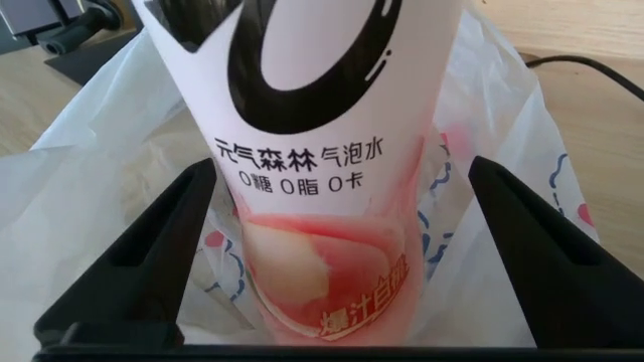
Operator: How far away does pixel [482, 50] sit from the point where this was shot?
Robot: 16.0cm
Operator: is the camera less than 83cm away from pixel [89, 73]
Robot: yes
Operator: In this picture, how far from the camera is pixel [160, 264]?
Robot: 7.7cm
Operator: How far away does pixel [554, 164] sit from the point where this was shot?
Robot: 13.0cm
